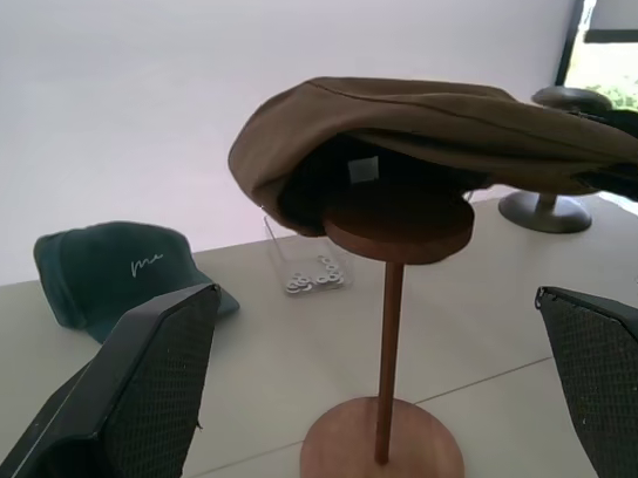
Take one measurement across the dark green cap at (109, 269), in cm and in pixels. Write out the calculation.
Actual size ≈ 17.1 cm
Endpoints: (50, 302), (177, 232)
Size in the image = √((177 − 50)² + (302 − 232)²) = 145 px
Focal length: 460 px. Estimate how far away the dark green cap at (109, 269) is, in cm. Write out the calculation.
Depth = focal length × actual size ÷ size in the image = 460 × 17.1 ÷ 145 = 54.2 cm
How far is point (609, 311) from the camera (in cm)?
8.1
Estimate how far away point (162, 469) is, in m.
0.072
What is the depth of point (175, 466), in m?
0.078
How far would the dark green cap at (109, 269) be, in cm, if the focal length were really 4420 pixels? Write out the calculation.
Depth = focal length × actual size ÷ size in the image = 4420 × 17.1 ÷ 145 = 521.3 cm
